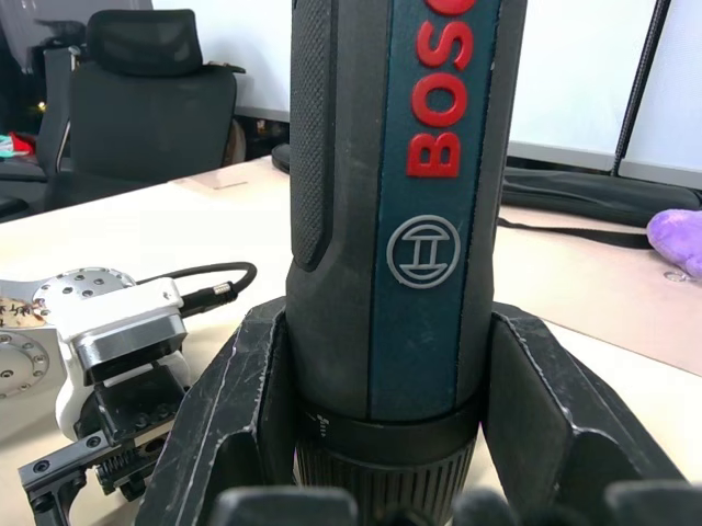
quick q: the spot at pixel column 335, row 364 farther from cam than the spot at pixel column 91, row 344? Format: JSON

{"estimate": false}

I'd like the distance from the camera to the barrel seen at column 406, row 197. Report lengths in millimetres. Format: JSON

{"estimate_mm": 63}

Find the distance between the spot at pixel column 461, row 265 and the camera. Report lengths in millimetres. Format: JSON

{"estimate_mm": 67}

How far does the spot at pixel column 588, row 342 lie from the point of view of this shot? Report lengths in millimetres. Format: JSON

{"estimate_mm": 320}

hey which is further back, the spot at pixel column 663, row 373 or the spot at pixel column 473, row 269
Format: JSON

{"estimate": "spot at pixel column 663, row 373"}

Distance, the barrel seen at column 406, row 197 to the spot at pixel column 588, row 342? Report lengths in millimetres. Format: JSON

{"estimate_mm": 316}

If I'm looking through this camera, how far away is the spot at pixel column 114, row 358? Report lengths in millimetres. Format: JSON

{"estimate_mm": 167}

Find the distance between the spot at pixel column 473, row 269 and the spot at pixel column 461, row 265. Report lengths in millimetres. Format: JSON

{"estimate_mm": 3}

